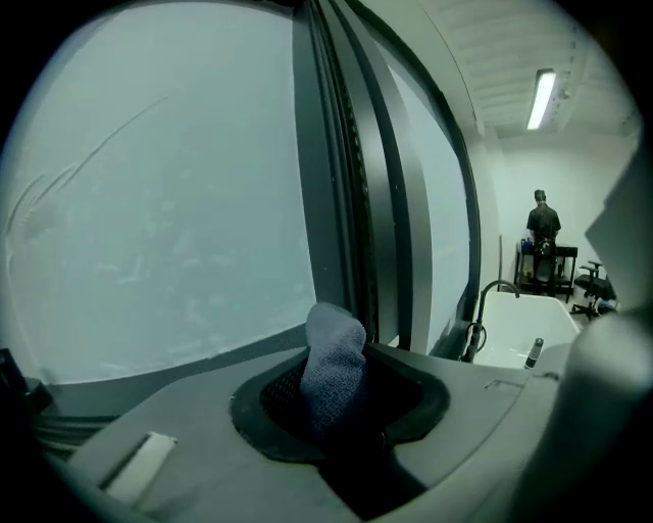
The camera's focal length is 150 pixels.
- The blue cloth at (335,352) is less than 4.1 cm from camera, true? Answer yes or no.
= no
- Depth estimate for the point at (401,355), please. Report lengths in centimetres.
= 7.7
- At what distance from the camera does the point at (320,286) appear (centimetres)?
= 16.7
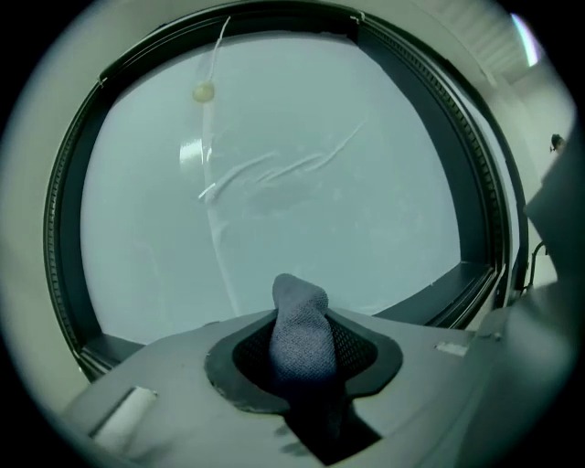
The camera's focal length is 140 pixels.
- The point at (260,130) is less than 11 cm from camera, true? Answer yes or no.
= no
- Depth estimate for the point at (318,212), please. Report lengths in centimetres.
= 14.1
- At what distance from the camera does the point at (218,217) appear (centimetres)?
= 13.3
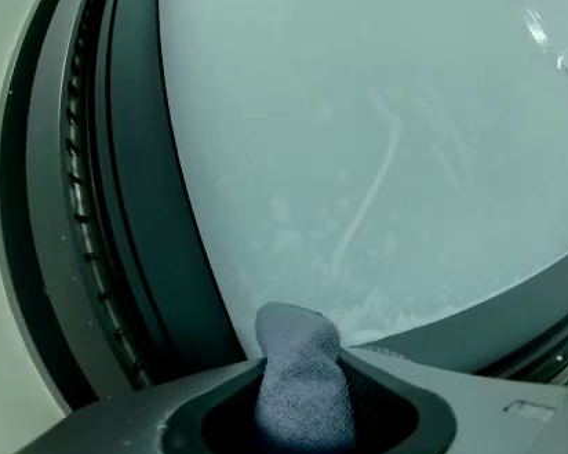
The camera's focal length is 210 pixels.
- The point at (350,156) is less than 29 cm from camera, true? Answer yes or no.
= yes
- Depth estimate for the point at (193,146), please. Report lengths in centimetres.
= 13.1
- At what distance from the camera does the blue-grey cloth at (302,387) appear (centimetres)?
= 7.5
